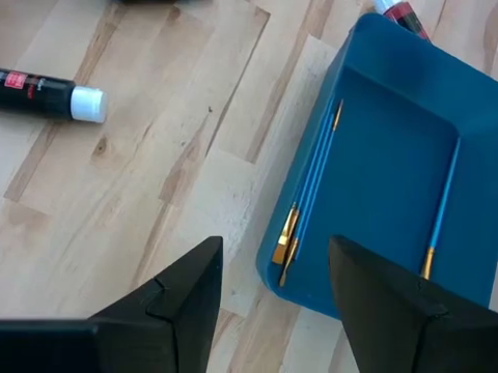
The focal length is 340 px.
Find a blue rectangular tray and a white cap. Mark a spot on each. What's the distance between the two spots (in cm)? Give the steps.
Blue rectangular tray: at (423, 102), depth ≈ 35.9 cm
White cap: at (89, 103), depth ≈ 26.0 cm
Gap in the image plane ≈ 31.4 cm
Depth gap = 35.9 - 26.0 = 9.9 cm
Total distance = sqrt(gap in the image plane^2 + depth gap^2) = sqrt(31.4^2 + 9.9^2) = 32.9 cm
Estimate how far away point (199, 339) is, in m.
0.075
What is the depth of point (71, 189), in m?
0.273
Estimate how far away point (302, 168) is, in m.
0.264
